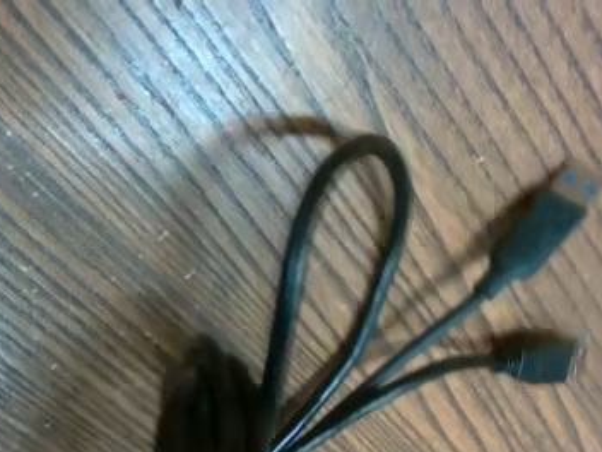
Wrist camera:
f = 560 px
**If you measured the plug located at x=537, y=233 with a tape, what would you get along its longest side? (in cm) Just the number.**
4.9

